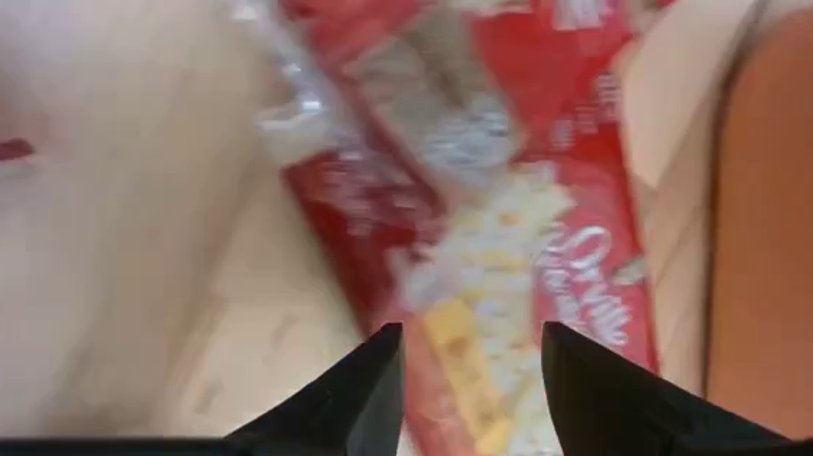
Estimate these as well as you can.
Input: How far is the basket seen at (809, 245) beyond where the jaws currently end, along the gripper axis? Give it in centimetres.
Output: Roughly 5.9 cm.
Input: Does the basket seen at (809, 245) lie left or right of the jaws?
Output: Right.
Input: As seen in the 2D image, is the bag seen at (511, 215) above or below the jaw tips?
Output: Above.
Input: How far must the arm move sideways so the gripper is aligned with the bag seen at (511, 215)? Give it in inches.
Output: Right: 0.4 in.
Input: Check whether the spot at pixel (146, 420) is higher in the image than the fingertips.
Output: No.
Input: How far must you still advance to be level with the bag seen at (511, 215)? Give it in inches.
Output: Roughly 1.4 in.
